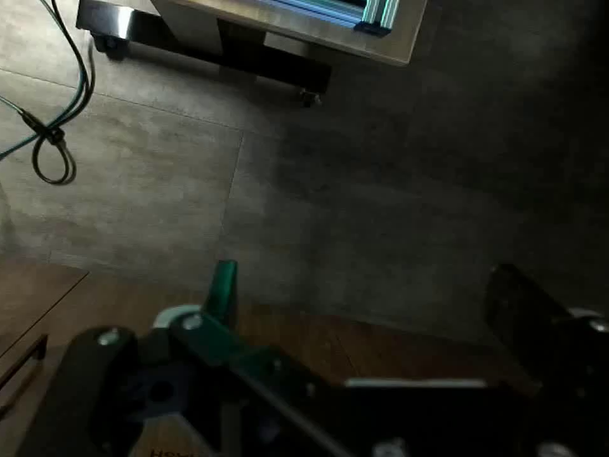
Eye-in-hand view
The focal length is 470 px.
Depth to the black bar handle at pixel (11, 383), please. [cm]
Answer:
I'd estimate 66.8 centimeters.
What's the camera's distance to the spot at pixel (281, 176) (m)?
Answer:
I'd say 1.293 meters.
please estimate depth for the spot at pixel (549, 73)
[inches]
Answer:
Its depth is about 52.2 inches.
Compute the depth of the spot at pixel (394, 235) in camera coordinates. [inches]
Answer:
It's about 54.2 inches away.
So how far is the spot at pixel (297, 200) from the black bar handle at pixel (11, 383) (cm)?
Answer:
Around 83.0 centimeters.
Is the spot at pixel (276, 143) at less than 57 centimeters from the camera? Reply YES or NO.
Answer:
NO
